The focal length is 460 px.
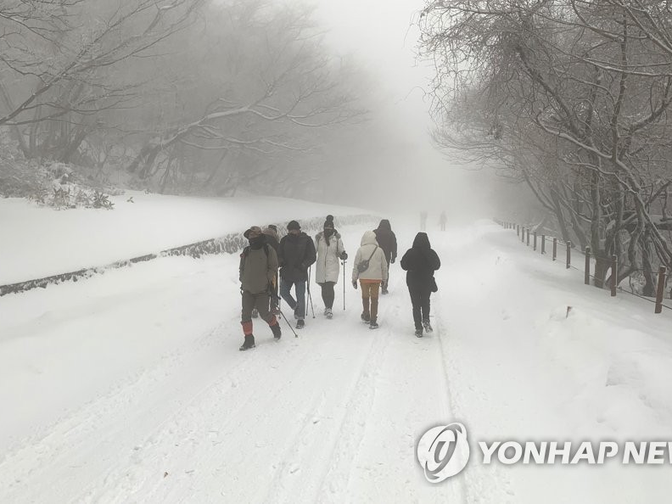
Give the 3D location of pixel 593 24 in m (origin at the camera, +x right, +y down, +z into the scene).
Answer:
(3.90, -3.48, 7.39)

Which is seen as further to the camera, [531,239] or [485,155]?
[531,239]

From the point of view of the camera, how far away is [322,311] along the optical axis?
904cm

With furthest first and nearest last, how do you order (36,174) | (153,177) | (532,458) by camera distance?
(153,177) → (36,174) → (532,458)

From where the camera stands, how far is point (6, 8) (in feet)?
17.5

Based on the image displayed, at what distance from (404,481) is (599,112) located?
317 inches

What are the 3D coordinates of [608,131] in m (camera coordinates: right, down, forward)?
(4.96, -2.22, 8.89)

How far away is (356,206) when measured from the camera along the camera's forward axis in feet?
189

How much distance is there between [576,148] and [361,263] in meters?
5.27

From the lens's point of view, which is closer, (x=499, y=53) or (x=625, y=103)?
(x=499, y=53)

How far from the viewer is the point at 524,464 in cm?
380

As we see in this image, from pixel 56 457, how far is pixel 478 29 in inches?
287

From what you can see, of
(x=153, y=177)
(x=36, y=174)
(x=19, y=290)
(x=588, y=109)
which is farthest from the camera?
(x=153, y=177)

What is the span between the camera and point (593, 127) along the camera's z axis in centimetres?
910

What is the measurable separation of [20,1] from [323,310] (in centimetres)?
696

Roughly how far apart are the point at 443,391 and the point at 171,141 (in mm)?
18809

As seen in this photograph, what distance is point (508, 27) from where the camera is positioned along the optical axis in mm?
6945

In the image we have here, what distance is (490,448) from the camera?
13.1ft

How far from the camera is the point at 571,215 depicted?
1719 cm

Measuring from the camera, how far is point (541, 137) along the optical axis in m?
10.1

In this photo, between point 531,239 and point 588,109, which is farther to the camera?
point 531,239

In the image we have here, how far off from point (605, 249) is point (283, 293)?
324 inches

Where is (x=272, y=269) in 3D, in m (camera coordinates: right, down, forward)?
(-0.94, 0.25, 6.68)
